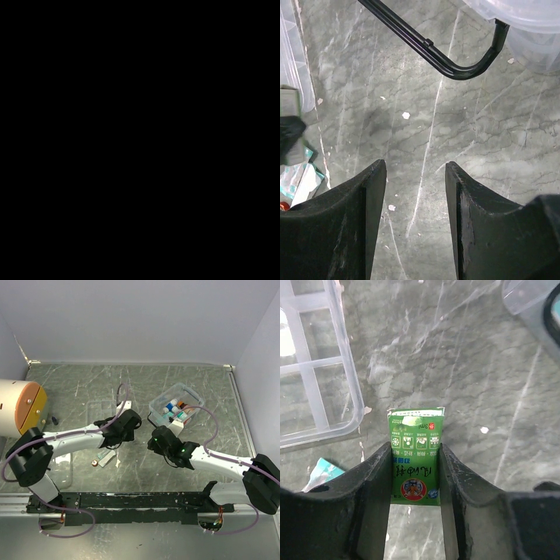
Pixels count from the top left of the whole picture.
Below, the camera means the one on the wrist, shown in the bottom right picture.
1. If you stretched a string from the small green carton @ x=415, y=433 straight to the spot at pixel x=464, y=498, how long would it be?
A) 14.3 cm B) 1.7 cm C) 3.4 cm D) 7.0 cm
D)
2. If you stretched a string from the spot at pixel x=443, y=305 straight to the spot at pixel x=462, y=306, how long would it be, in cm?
1.7 cm
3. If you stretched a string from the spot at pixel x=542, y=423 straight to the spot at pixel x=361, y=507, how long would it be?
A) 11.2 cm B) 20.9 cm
B)
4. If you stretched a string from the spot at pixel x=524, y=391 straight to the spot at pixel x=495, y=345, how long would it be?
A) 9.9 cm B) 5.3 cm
B)
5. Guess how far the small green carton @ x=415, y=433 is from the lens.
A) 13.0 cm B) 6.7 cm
A)
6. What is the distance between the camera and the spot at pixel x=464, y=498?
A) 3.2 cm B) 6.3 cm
B)
